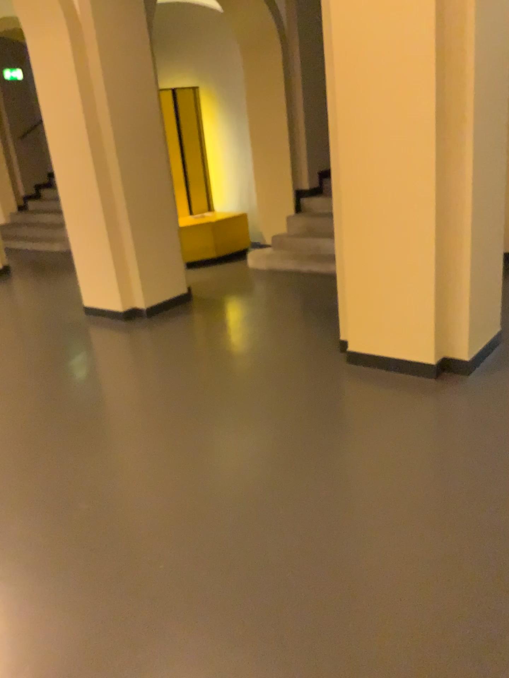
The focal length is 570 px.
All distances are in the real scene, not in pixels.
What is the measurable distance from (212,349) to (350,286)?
113cm

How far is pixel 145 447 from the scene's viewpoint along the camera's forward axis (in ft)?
9.20

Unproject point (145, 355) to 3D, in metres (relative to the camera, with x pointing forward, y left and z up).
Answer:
(4.00, 0.75, -0.16)

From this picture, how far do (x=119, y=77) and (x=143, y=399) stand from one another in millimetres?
2608

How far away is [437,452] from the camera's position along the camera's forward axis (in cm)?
249

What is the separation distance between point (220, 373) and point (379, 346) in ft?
3.25

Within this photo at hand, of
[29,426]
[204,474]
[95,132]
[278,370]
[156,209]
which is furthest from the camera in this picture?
[156,209]

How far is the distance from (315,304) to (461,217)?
6.41ft

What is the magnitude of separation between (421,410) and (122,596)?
168 cm

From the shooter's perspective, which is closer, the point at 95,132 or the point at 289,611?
the point at 289,611

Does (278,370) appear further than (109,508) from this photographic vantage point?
Yes

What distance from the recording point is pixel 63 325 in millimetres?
4867

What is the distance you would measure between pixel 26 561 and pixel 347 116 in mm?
2560

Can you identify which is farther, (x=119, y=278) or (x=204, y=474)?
(x=119, y=278)

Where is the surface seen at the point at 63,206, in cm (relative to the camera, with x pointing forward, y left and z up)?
(486, 161, 106)

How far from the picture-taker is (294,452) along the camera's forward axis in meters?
2.62

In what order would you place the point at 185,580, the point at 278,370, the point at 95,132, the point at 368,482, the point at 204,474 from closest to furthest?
the point at 185,580 → the point at 368,482 → the point at 204,474 → the point at 278,370 → the point at 95,132

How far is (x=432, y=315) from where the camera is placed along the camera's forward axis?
306 cm

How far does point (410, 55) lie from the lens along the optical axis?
8.93 ft

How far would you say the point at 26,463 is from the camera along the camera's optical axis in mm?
2789

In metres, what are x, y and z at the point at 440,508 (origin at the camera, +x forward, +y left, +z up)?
(2.15, -0.70, -0.67)

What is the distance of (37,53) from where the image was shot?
14.3ft

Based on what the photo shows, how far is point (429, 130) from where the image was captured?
2.77 m
